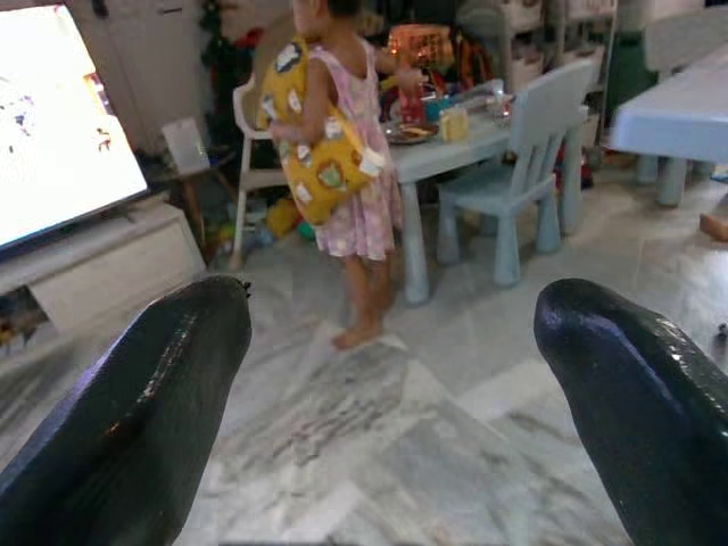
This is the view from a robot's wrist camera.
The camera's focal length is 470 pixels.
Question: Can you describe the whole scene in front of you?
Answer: A young child stands barefoot on a marble-look floor beside a small light blue table and chair, holding a yellow patterned cushion or bag. A bright screen sits on a white stand at the left, and shelves and assorted household items fill the background. Two dark gripper fingers reach in from the lower corners.

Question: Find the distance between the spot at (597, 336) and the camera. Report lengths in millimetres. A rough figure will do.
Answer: 80 mm

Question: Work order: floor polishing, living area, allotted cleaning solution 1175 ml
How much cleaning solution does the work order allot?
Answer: 1175 ml

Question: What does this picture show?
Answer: It shows a child in a patterned dress standing next to a child-sized table in a cluttered room, seen between two dark gripper fingers.

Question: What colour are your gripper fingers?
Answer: They are black.

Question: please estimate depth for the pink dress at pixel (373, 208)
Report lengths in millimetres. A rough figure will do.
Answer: 1177 mm

